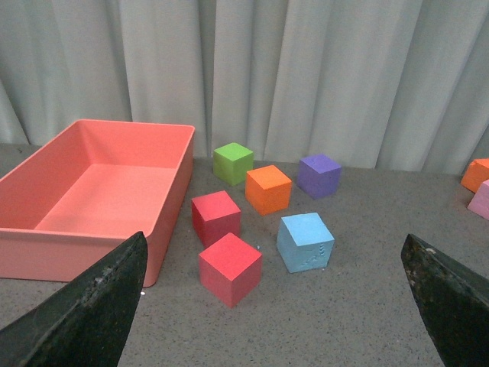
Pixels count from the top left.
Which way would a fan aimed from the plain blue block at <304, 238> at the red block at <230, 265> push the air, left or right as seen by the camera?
left
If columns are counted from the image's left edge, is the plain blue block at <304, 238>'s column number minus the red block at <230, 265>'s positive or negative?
positive
